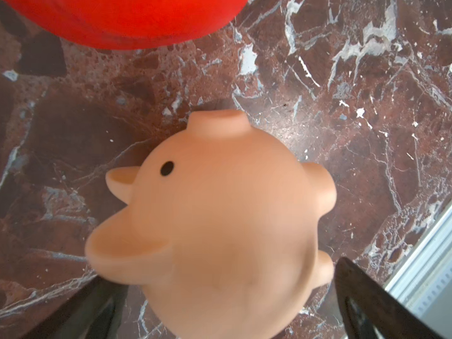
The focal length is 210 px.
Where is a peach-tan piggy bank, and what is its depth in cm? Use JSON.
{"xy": [189, 193], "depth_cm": 8.1}
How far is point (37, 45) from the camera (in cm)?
12.3
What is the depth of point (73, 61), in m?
0.130
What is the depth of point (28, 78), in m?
0.126
